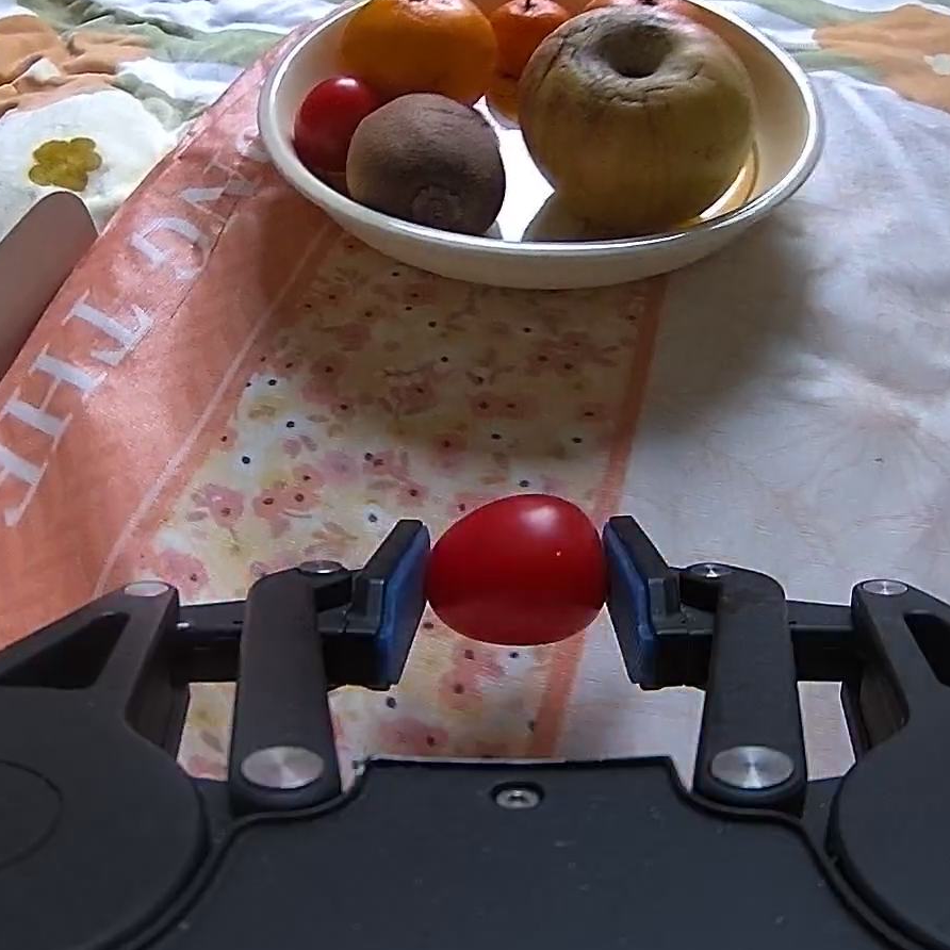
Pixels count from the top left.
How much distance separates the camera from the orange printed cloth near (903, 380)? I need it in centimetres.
Approx. 22.2 cm.

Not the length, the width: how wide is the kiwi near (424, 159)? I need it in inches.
Approx. 1.9 in.

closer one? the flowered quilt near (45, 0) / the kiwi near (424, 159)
The kiwi.

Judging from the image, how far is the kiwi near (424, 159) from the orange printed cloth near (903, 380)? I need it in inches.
Approx. 6.2 in.

